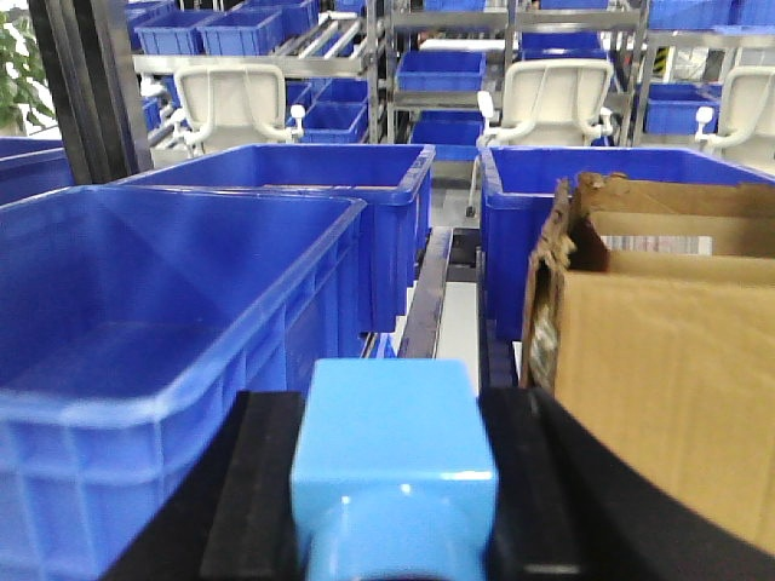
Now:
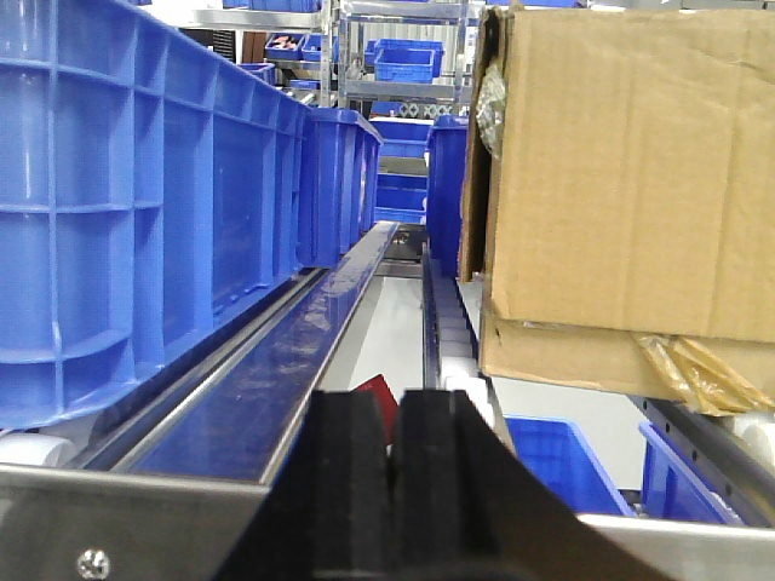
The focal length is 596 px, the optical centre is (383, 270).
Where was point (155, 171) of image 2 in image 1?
hidden
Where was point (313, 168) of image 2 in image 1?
[369, 247]
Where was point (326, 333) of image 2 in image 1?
hidden
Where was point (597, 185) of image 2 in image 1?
[646, 437]
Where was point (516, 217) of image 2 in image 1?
hidden
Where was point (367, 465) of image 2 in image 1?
on the gripper
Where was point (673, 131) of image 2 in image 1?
[722, 397]
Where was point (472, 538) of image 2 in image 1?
on the gripper
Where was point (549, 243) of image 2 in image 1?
hidden
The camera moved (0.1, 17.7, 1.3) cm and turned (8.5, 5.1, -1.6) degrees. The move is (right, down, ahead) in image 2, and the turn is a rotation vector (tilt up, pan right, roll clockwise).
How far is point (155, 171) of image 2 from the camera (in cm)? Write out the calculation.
Same point in image 1: hidden, so can't triangulate
Estimated depth: about 27.8 cm
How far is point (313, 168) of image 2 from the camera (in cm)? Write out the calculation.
Same point in image 1: (369, 247)
Lens distortion: small
Without the rotation = (369, 247) rotated by (-8.5, -5.1, 1.6) degrees = (315, 335)
Parallax in y = 335 - 168 = 167 px
Pixels from centre = 335 - 270 = 65 px
Depth = (focal length * move down - pixels from centre * move ahead) / parallax = (596 * 17.7 - 65 * 1.3) / 167 = (10549.2 - 84.5) / 167 = 10464.7 / 167 = 62.7 cm
